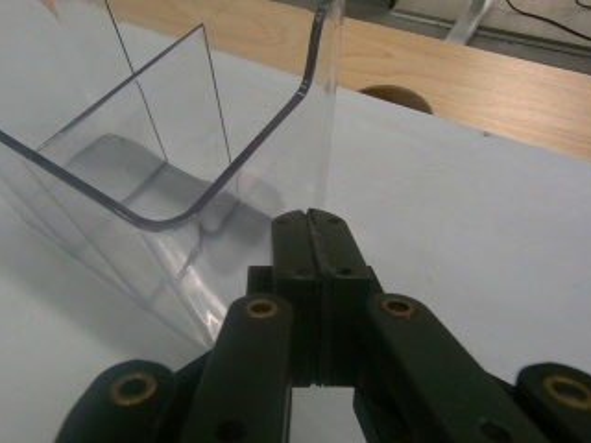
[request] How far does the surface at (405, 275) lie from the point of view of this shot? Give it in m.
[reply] 0.155 metres.
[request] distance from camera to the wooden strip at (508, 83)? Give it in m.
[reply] 0.247 metres.
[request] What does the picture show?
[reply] A closed black gripper is in front of a clear plastic container on a white surface, with a light wood surface behind it.
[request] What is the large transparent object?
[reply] A clear plastic container
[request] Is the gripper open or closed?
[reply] It is closed.
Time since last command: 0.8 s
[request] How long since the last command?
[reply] The last command was 0.8 s ago.
